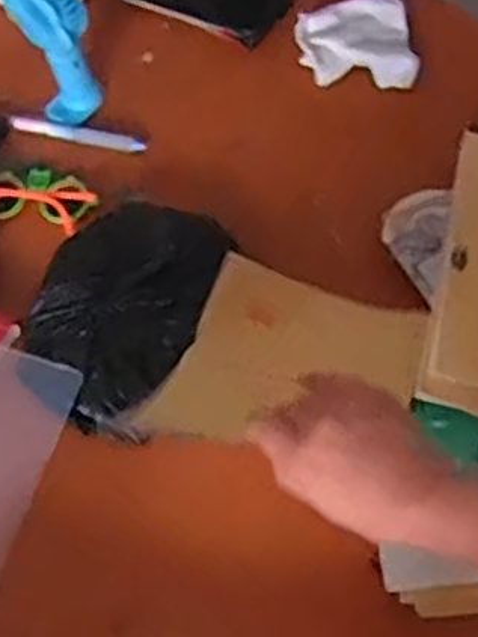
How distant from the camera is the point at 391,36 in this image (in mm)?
875

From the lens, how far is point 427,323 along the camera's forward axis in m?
0.718

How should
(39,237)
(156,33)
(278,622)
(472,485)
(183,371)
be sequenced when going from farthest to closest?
(156,33) > (39,237) > (183,371) > (278,622) > (472,485)

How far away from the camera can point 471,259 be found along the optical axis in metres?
0.736

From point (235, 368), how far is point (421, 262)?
0.172 meters

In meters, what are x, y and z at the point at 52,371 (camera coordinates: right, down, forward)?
(-0.142, 0.040, 0.726)

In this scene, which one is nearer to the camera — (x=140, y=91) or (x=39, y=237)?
(x=39, y=237)

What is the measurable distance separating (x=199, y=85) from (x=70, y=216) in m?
0.194

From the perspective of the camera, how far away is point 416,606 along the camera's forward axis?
634 millimetres

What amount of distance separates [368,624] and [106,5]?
2.017ft

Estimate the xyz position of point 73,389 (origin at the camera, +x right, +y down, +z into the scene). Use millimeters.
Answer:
(-125, 53, 720)

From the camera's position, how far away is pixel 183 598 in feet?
2.172

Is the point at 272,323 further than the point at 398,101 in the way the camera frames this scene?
No

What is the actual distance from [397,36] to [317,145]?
0.125 m

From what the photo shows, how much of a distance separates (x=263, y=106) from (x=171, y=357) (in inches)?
11.73

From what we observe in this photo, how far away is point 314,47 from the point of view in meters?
0.863

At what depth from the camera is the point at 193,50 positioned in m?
0.899

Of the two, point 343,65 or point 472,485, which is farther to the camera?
point 343,65

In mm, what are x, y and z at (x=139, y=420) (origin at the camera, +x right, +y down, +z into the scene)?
(-74, 76, 708)

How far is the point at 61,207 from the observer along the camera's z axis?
0.815 metres

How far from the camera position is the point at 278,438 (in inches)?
21.03

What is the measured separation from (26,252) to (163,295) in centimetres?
15.7

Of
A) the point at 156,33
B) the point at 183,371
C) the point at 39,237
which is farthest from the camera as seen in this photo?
the point at 156,33
